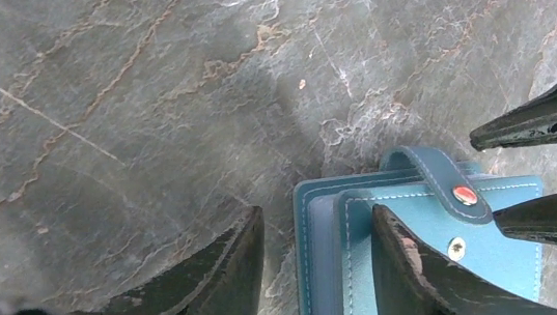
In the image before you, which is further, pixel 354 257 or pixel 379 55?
pixel 379 55

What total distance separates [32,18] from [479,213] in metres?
0.148

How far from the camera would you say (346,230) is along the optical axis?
0.476 feet

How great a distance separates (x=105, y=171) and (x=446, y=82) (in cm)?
15.1

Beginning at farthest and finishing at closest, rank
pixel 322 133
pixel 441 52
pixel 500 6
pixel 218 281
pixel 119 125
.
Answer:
pixel 500 6 > pixel 441 52 > pixel 322 133 > pixel 119 125 > pixel 218 281

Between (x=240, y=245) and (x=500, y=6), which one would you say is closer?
(x=240, y=245)

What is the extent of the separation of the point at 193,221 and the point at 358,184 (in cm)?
5.8

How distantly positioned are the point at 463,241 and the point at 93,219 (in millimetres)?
125

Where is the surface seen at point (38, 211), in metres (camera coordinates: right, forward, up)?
(-0.064, 0.127, -0.015)

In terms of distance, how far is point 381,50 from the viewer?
184 millimetres

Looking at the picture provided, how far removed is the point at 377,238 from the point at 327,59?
2.99 inches

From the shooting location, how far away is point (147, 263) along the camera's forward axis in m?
0.140

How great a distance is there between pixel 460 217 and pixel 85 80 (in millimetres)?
123

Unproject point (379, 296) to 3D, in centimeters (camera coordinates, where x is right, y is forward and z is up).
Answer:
(2.9, 12.4, -3.9)

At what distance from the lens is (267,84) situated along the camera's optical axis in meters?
0.159

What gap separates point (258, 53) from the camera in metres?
0.157

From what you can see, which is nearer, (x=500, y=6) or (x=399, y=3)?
(x=399, y=3)

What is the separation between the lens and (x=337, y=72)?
6.83 inches

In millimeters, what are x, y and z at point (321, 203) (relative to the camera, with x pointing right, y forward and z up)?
(15, 158, -16)

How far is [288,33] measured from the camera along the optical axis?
163 millimetres

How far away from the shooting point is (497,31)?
8.72 inches

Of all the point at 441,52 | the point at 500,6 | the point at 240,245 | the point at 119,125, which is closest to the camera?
the point at 240,245

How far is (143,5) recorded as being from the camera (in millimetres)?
139
